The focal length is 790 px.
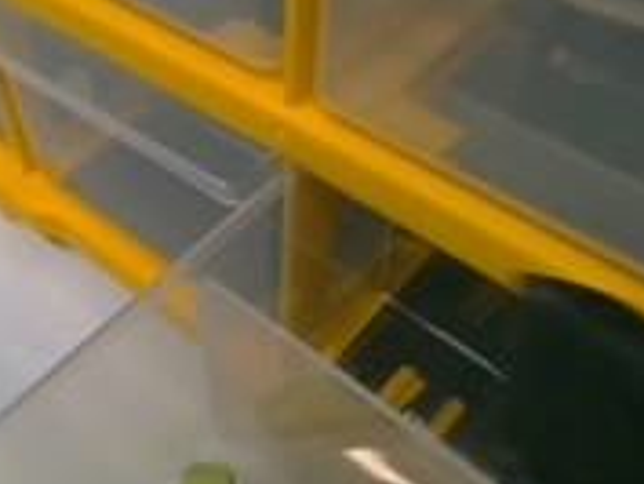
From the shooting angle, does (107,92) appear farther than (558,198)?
Yes

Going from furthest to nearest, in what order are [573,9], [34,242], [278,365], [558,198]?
[34,242] > [278,365] > [558,198] > [573,9]

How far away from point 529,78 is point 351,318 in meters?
0.125

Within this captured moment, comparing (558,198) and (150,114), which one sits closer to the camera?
(558,198)

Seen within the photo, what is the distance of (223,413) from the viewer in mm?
209

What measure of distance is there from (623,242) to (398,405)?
0.111m

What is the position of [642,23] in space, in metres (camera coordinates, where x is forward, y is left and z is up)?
(0.112, -0.040, 0.028)

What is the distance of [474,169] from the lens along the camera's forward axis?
143 mm

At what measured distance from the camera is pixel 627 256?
13.4cm

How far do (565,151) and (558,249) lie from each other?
18 millimetres

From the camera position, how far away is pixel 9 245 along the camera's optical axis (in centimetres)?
28.5

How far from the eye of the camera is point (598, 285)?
5.35 inches

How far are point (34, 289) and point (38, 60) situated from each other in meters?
0.102

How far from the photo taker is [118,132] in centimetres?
18.9

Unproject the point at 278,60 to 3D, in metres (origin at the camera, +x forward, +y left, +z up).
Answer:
(0.158, 0.009, 0.036)

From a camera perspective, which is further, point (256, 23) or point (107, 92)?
point (107, 92)

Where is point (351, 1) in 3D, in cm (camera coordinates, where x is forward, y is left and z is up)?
(13.7, -0.4, 4.0)

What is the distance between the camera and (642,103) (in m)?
0.118

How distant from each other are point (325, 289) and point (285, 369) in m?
0.060

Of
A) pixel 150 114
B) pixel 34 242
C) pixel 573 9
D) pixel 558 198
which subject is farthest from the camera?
pixel 34 242

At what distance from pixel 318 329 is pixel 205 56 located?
0.296 feet

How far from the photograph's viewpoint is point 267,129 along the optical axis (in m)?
0.165

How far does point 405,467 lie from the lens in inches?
5.95
